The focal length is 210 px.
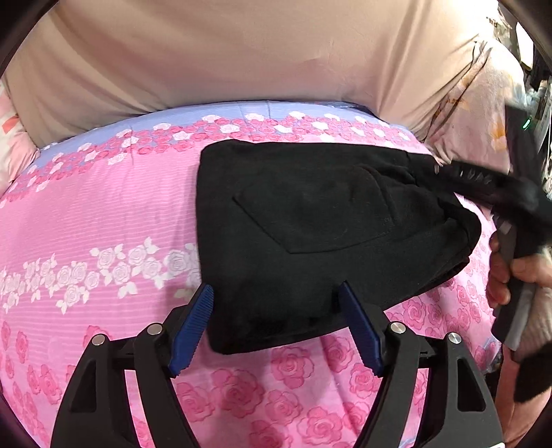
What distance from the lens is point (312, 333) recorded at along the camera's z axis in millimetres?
136

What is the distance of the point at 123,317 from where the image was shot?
0.446 feet

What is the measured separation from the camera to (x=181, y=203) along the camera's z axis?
224 mm

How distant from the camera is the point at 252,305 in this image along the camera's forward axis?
0.13m

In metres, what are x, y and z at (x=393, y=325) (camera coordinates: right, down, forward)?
(0.048, 0.038, 0.071)

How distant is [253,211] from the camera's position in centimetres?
18.3

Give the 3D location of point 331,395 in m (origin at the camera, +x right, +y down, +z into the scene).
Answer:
(0.042, 0.125, 0.125)

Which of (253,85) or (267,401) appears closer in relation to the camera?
(267,401)

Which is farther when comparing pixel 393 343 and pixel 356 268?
pixel 356 268

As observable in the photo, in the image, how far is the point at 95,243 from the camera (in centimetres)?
17.1

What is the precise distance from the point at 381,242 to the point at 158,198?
0.795ft

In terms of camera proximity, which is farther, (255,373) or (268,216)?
(268,216)

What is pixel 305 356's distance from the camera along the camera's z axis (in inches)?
5.70

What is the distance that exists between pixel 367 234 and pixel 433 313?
136mm

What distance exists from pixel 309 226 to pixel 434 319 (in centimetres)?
18.3

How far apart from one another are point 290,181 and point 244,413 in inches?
8.20

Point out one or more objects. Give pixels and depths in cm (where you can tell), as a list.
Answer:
- black pants (311,227): 17.5 cm
- beige fabric backdrop (242,55): 29.8 cm
- pink rose bedsheet (86,214)
- floral cushion (483,114)

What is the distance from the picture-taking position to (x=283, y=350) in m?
0.15
